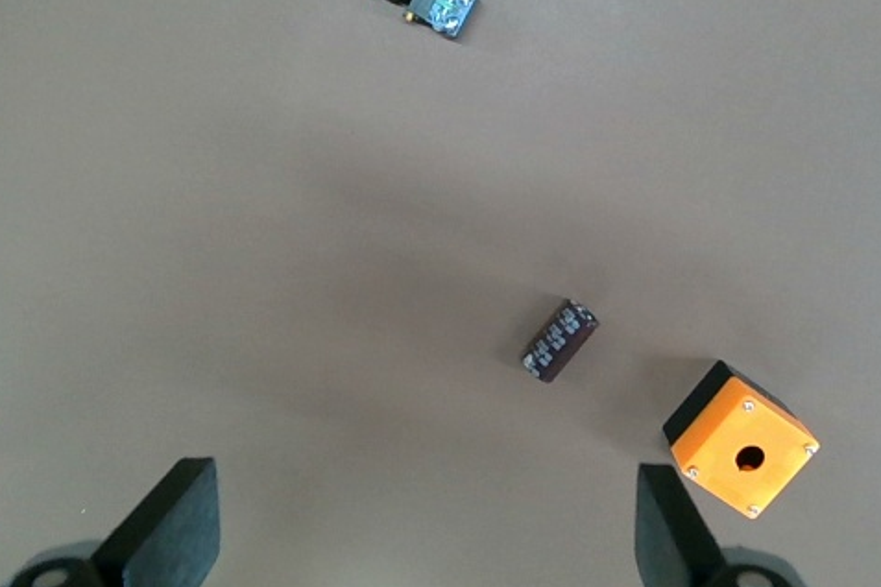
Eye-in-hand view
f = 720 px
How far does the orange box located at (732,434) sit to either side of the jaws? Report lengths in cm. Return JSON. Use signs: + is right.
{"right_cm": 19.6}

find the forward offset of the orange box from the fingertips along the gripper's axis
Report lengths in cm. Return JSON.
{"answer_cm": 33.8}

